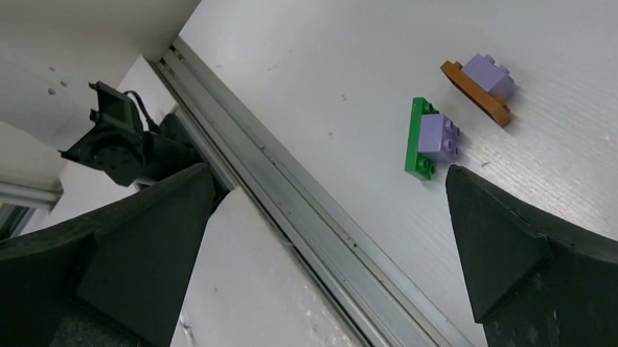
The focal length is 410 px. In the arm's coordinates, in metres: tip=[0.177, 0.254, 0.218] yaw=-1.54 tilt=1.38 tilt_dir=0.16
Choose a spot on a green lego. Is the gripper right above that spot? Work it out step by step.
Green lego: at (419, 166)
Spot straight below the gripper: (495, 252)
Offset right in the image: about -0.042 m
Offset up in the image: about 0.066 m
Image right, in the arm's axes = (cos(yaw), sin(yaw)) = (cos(-1.54), sin(-1.54)) = (0.031, -1.000)
Image up, in the arm's axes = (-sin(yaw), cos(yaw)) = (1.000, 0.031)
Move = offset right * image right + offset up * image up = -0.042 * (0.031, -1.000) + 0.066 * (1.000, 0.031) = (0.065, 0.044) m
Target = tip + move = (0.177, 0.254) + (0.065, 0.044) = (0.242, 0.298) m
Length of the move = sqrt(0.065^2 + 0.044^2) = 0.078 m
Lined up (within 0.02 m)? 0.078 >= 0.02, so no
